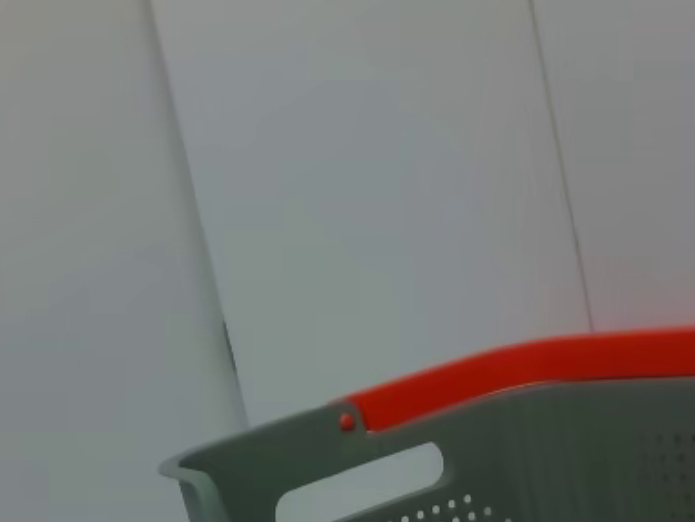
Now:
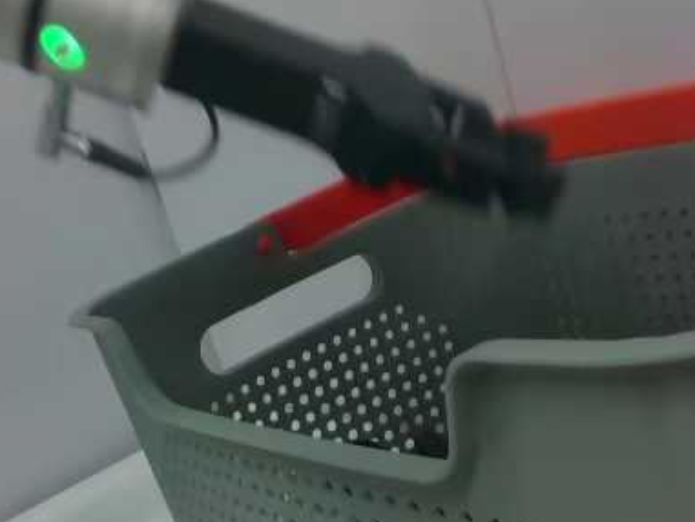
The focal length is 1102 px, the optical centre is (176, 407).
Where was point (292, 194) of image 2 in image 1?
[366, 378]
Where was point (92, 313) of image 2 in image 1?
[182, 464]
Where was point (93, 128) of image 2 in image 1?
[181, 296]
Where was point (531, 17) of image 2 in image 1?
[615, 245]
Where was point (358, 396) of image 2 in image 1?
out of view
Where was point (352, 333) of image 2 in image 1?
[421, 515]
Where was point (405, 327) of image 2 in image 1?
[472, 516]
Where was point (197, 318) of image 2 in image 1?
[277, 482]
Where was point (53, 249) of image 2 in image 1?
[128, 402]
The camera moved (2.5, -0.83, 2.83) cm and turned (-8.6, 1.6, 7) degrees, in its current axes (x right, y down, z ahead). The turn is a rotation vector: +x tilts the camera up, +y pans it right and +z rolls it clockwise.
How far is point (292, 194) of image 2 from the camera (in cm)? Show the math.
Same point in image 1: (366, 378)
Lens distortion: small
Without the rotation = (366, 378) rotated by (8.6, -1.6, -7) degrees = (322, 190)
Disparity in x = 322 - 292 = 30 px
Pixels from centre = 322 - 176 = 146 px
Depth = (focal length × move right - pixels from centre × move ahead) / disparity = (1102 × 2.5 - 146 × 2.83) / 30 = (2755 - 413.18) / 30 = 2341.82 / 30 = 78.1 cm
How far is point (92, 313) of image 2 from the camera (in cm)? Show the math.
Same point in image 1: (182, 464)
Lens distortion: small
Without the rotation = (182, 464) rotated by (8.6, -1.6, -7) degrees = (148, 299)
Disparity in x = 148 - 92 = 56 px
Pixels from centre = 148 - 176 = -28 px
Depth = (focal length × move right - pixels from centre × move ahead) / disparity = (1102 × 2.5 - (-28) × 2.83) / 56 = (2755 - (-79.24)) / 56 = 2834.24 / 56 = 50.6 cm
